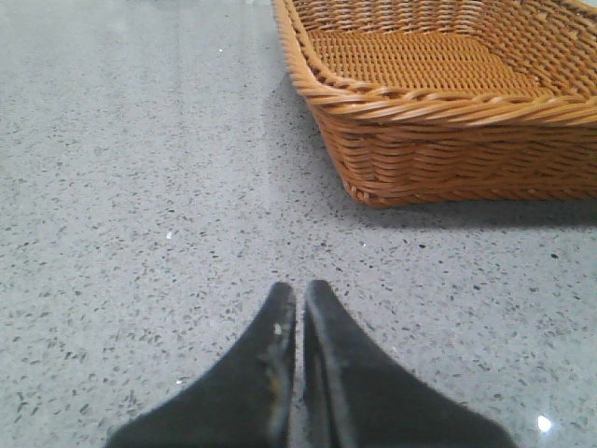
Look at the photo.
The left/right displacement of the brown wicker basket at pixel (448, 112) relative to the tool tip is six centimetres to the right.
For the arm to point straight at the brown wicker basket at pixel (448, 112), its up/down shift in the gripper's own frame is four centimetres up.
